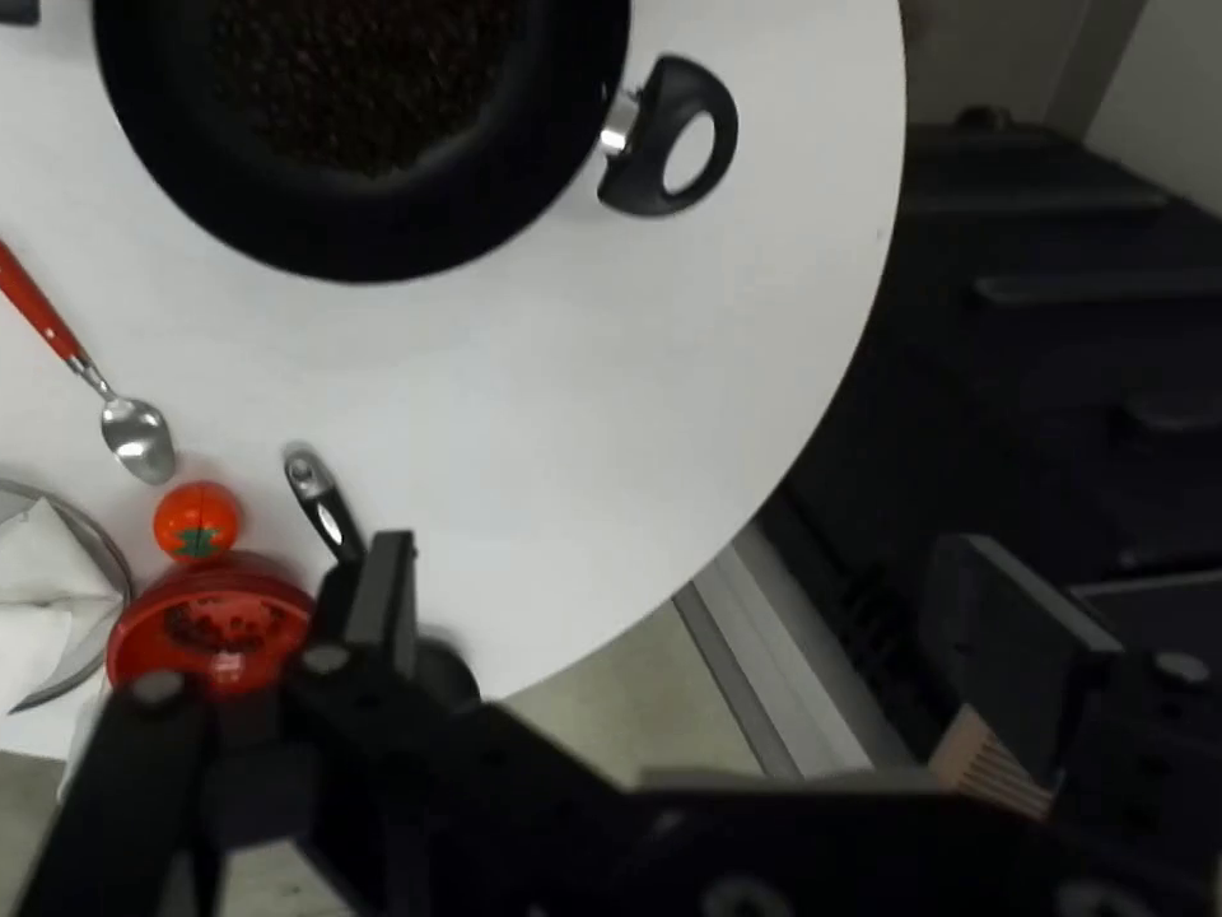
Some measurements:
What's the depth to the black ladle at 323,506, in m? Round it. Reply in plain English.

Along the camera's viewing axis, the black ladle at 323,506 is 0.68 metres out.

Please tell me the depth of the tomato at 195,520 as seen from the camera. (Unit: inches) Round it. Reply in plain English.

In this image, the depth of the tomato at 195,520 is roughly 26 inches.

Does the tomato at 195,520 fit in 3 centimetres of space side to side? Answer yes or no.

no

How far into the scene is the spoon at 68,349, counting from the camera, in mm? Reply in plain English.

The spoon at 68,349 lies at roughly 581 millimetres from the camera.

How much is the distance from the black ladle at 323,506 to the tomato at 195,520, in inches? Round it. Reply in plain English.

The real-world distance between the black ladle at 323,506 and the tomato at 195,520 is approximately 4 inches.

